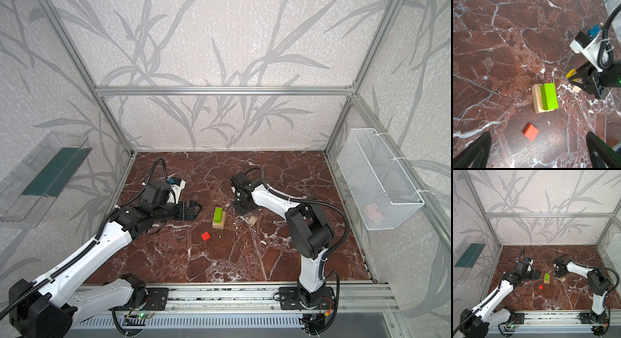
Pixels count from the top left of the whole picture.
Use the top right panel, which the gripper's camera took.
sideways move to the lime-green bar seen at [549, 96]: 0.025 meters right
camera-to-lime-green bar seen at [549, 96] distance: 0.230 meters
